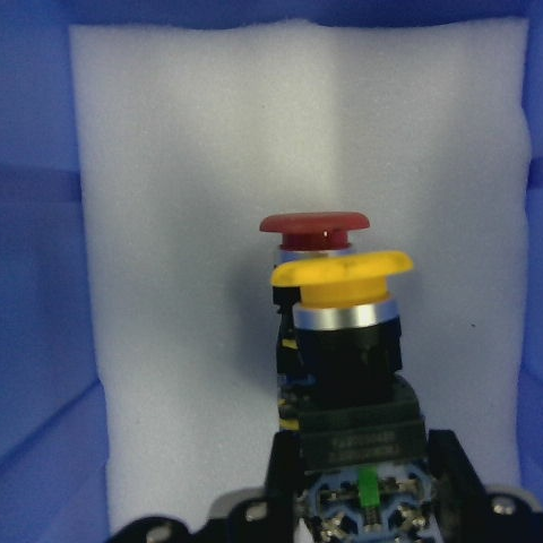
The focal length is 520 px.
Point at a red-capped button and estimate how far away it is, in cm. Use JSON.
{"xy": [306, 231], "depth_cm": 17.7}
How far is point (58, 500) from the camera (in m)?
0.19
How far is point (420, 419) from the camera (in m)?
0.14
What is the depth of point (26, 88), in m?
0.17
